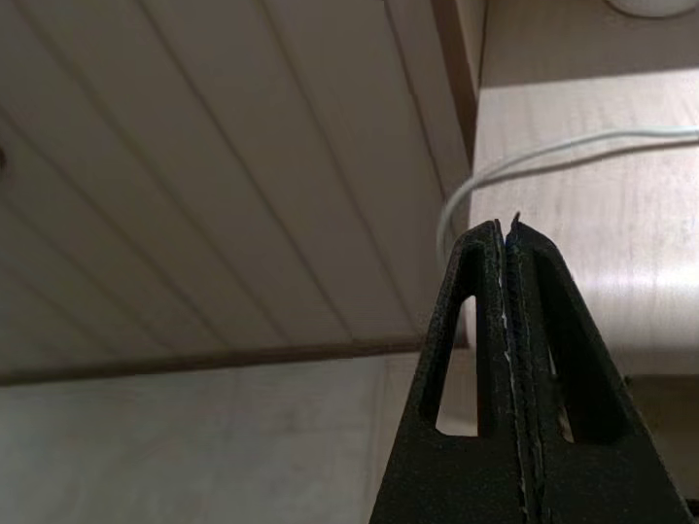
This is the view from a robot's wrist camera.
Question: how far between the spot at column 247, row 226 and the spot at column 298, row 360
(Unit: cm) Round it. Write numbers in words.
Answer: Fifty centimetres

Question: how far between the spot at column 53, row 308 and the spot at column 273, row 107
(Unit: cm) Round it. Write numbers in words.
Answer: Eighty centimetres

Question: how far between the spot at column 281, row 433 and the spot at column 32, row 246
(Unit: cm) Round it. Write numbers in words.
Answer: Fifty-eight centimetres

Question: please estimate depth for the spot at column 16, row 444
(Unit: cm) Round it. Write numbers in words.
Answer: One hundred sixty-six centimetres

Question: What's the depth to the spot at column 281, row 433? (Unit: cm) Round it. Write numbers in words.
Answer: One hundred thirty-five centimetres

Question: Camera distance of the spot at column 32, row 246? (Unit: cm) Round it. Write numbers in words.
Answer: One hundred twenty centimetres

